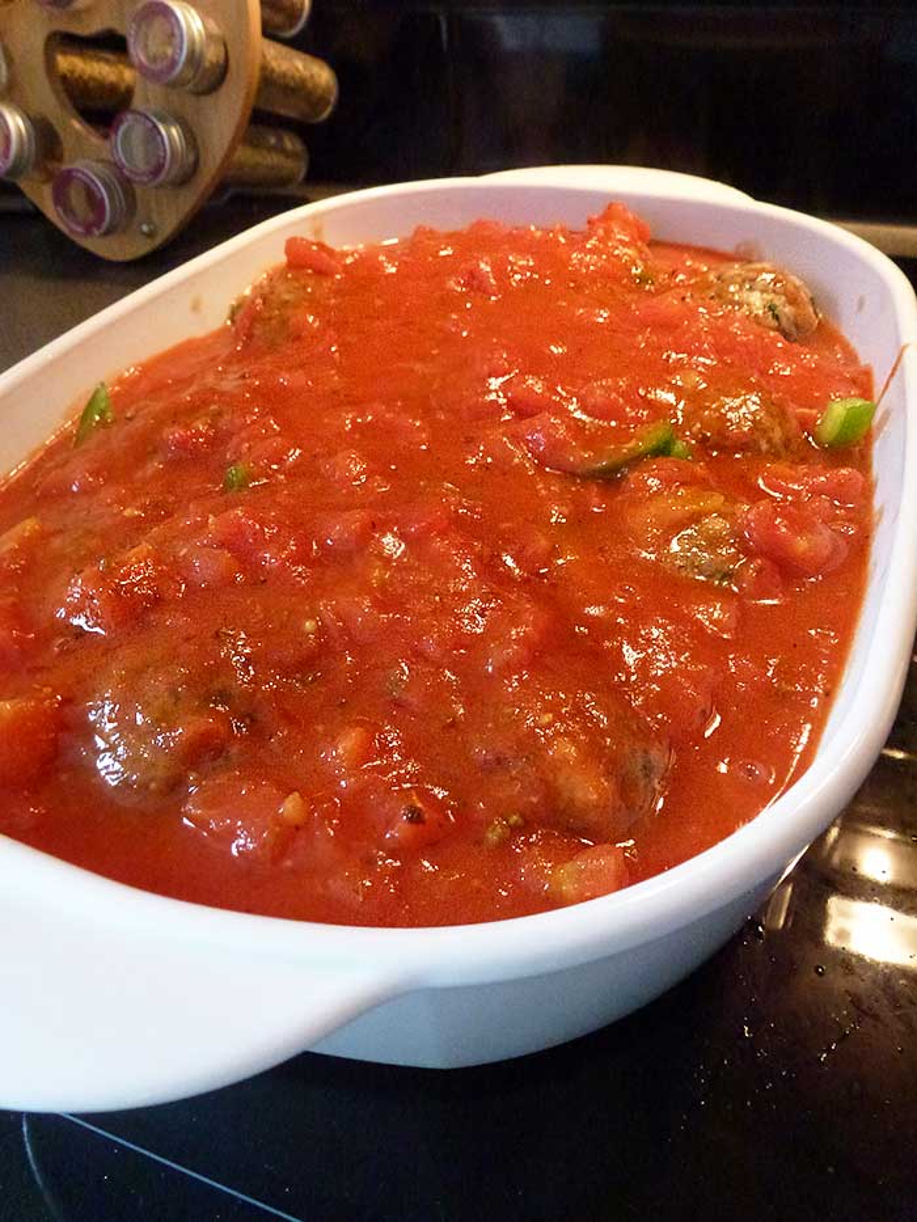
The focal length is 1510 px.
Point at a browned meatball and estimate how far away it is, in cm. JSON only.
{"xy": [574, 762], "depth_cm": 36.6}
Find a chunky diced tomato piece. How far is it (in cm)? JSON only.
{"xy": [117, 592], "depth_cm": 40.7}
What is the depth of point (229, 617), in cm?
40.0
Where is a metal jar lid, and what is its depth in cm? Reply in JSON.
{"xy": [153, 147], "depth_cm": 65.0}
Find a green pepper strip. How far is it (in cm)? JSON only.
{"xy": [638, 449], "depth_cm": 45.4}
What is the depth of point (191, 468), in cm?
46.9
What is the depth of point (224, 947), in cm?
31.1
